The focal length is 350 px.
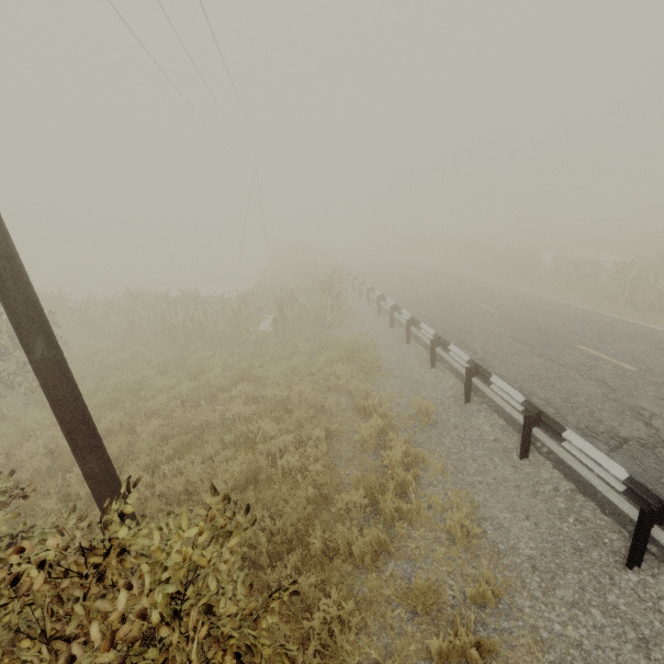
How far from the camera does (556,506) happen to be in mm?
5024

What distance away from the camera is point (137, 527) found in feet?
9.63

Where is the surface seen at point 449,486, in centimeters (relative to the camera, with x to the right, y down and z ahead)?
(185, 243, 549)

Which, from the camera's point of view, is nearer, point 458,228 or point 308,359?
point 308,359

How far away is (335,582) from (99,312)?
16358 millimetres

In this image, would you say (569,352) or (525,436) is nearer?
(525,436)

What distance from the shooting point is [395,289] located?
19.7 metres

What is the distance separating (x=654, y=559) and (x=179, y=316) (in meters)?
13.5

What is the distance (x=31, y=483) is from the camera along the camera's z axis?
3537 mm

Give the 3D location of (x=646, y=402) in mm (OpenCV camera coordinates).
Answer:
(6278, 1401, 6955)

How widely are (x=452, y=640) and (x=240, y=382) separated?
22.9 ft

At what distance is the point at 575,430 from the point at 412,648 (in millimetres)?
4815

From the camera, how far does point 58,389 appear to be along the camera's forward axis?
11.2ft

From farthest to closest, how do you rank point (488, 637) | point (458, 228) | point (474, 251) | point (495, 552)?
point (458, 228)
point (474, 251)
point (495, 552)
point (488, 637)

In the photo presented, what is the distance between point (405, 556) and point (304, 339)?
8.93 m

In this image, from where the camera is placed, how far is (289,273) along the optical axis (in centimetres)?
2364

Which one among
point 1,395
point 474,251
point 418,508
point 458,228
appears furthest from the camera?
point 458,228

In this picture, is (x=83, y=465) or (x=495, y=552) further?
(x=495, y=552)
